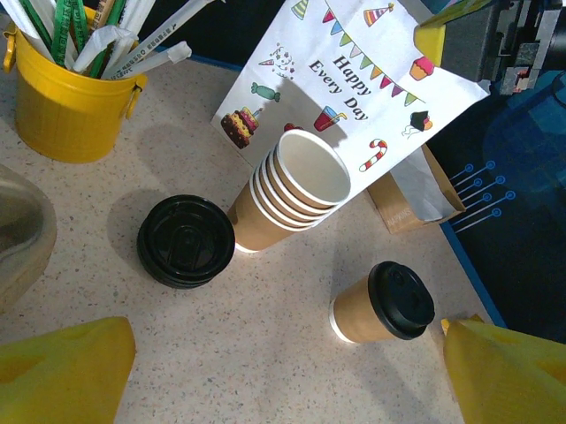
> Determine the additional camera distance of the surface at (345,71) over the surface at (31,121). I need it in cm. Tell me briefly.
5.7cm farther.
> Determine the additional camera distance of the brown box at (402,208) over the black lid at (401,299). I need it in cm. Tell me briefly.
21.4cm farther.
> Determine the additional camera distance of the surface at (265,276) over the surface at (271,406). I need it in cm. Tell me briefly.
7.5cm farther.
